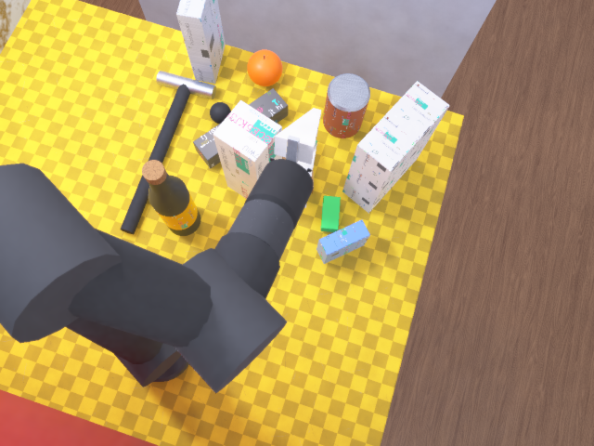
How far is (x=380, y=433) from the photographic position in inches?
32.58

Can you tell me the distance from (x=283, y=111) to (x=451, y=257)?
1036 mm

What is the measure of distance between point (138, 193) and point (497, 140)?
1.441 metres

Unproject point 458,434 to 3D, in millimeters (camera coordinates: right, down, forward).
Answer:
(504, 657, 1605)

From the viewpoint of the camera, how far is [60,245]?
0.999ft

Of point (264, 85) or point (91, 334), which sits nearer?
point (91, 334)

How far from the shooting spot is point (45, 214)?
12.33 inches

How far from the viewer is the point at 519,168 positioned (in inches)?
73.59

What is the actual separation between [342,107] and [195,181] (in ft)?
0.977

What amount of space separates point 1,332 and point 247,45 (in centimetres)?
105.2

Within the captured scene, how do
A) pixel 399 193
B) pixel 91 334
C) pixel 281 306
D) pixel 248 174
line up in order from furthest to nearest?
pixel 399 193
pixel 281 306
pixel 248 174
pixel 91 334

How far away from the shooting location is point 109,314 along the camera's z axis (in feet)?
1.141

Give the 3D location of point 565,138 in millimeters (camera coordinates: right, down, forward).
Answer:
(994, -311, 1909)

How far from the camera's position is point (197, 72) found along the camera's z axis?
0.975 m

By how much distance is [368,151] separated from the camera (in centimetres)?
75.2

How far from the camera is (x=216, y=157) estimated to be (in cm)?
92.7
